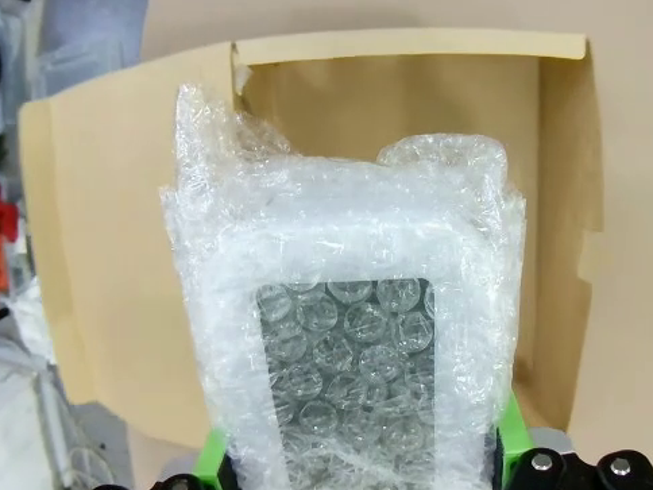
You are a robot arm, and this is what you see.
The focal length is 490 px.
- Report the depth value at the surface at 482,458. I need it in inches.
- ~4.4 inches
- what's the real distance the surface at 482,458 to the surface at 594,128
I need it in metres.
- ~0.191 metres
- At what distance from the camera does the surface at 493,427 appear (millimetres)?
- ~111 millimetres
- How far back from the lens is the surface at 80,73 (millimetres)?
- ~1200 millimetres
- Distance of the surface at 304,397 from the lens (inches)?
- ~4.3 inches
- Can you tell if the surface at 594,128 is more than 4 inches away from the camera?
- Yes
